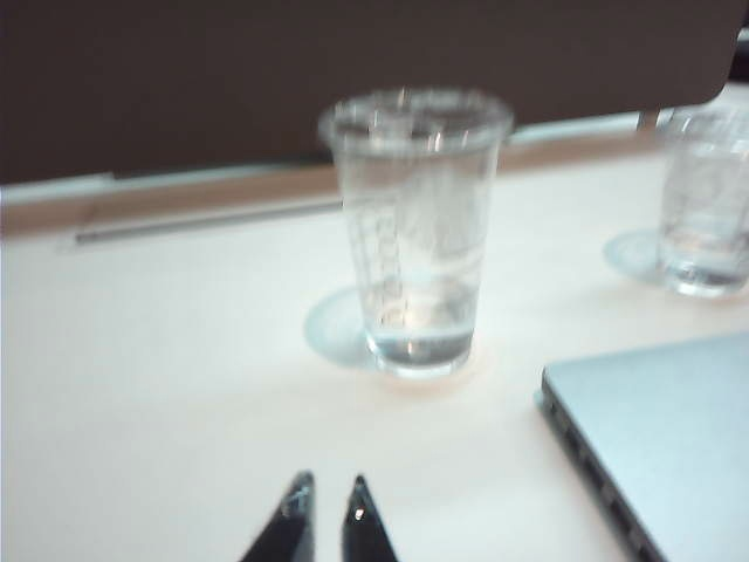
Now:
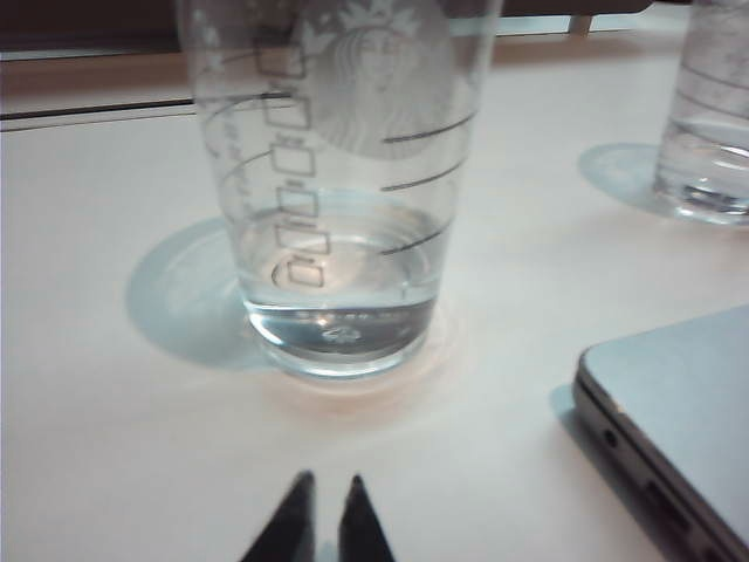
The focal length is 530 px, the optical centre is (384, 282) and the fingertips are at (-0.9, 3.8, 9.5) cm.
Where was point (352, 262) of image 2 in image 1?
[421, 312]
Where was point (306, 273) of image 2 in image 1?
[396, 318]
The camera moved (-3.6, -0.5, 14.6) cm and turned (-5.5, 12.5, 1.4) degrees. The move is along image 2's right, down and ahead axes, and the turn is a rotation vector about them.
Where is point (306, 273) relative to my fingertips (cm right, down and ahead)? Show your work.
Same point in image 1: (396, 318)
Lens distortion: small
Without the rotation = (396, 318) rotated by (5.5, -12.5, -1.4) degrees = (279, 268)
Parallax in x = 279 − 306 = -27 px
Pixels from centre = 279 − 384 = -105 px
Depth = (focal length × move right − pixels from centre × move ahead) / parallax = (530 × (-3.6) − (-105) × 14.6) / (-27) = (-1908 − (-1533)) / (-27) = -375 / (-27) = 13.9 cm
Right of the camera = (x − centre x) × depth / focal length = (306 − 384) × 13.9 / 530 = -2.0 cm
Down from the camera = (y − centre y) × depth / focal length = (273 − 282) × 13.9 / 530 = -0.2 cm
Offset = (right, down, depth) − fingertips = (-2.0, -0.2, 13.9) − (-0.9, 3.8, 9.5) = (-1.1, -4.0, 4.4) cm
Between the fingers? no
